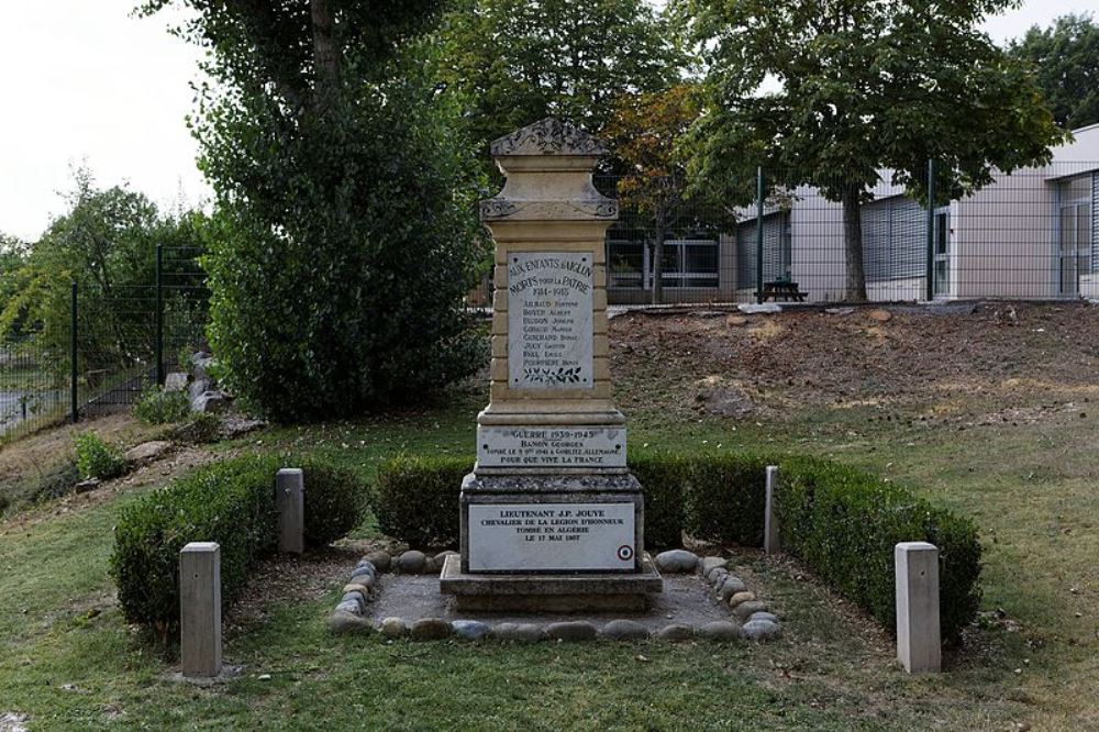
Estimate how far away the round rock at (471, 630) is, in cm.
714.8
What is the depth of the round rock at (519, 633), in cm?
712.1
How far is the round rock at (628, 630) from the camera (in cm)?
717.2
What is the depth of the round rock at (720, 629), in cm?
715.6
